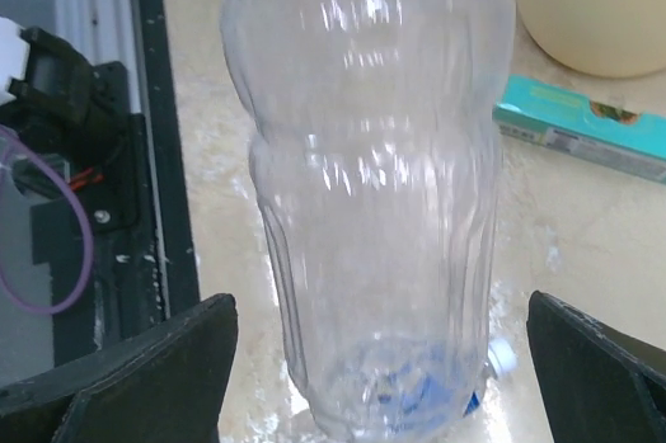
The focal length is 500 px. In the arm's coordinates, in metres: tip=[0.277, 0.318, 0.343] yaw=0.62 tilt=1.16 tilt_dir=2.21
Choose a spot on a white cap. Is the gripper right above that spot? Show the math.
White cap: at (501, 356)
Where the gripper would land: (403, 363)
Gap right in the picture ≈ 0.083 m
Gap up in the picture ≈ 0.004 m
Picture right, in the arm's axes = (cos(yaw), sin(yaw)) = (cos(0.62), sin(0.62)) = (0.814, 0.581)
Picture up, in the arm's axes = (-sin(yaw), cos(yaw)) = (-0.581, 0.814)
Move = gap right · picture right + gap up · picture up = 0.083 · (0.814, 0.581) + 0.004 · (-0.581, 0.814) = (0.065, 0.051) m
Goal = tip + move = (0.277, 0.318) + (0.065, 0.051) = (0.342, 0.369) m
Distance to move = √(0.065² + 0.051²) = 0.083 m
Lined up (within 0.02 m)? 0.083 ≥ 0.02, so no
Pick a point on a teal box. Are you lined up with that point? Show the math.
Teal box: at (648, 146)
Where the gripper would land: (403, 363)
Gap right in the picture ≈ 0.227 m
Gap up in the picture ≈ 0.188 m
Picture right, in the arm's axes = (cos(yaw), sin(yaw)) = (cos(0.62), sin(0.62)) = (0.814, 0.581)
Picture up, in the arm's axes = (-sin(yaw), cos(yaw)) = (-0.581, 0.814)
Move = gap right · picture right + gap up · picture up = 0.227 · (0.814, 0.581) + 0.188 · (-0.581, 0.814) = (0.076, 0.285) m
Goal = tip + move = (0.277, 0.318) + (0.076, 0.285) = (0.353, 0.603) m
Distance to move = √(0.076² + 0.285²) = 0.295 m
Lined up (within 0.02 m)? 0.295 ≥ 0.02, so no
